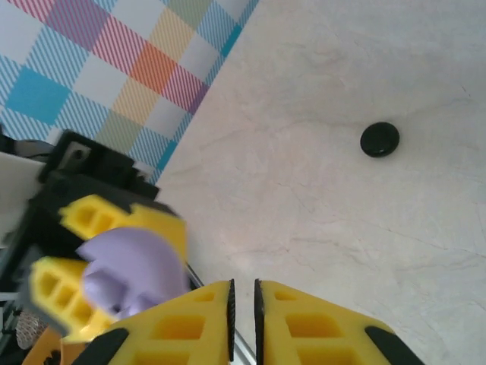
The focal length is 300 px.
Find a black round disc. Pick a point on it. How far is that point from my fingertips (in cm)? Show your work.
Where the fingertips would meet: at (244, 296), depth ≈ 9.3 cm
Black round disc: at (380, 138), depth ≈ 39.2 cm
Forward = object depth - fingertip depth = 39.2 - 9.3 = 29.9 cm
Right of the fingertips ≈ 18.5 cm
Down from the fingertips ≈ -9.4 cm
Distance = √(forward² + right² + down²) = √(29.9² + 18.5² + (-9.4)²) = 36.4 cm
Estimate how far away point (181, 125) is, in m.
0.807
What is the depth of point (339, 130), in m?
0.458
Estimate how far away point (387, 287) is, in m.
0.349
